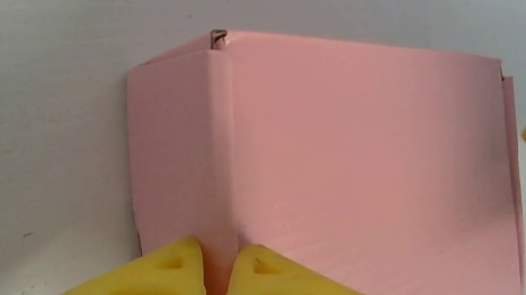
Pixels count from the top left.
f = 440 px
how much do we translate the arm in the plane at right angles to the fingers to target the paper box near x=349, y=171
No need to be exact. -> right by 3 centimeters; up by 0 centimeters
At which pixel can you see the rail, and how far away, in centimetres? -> not in frame
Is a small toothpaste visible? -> no
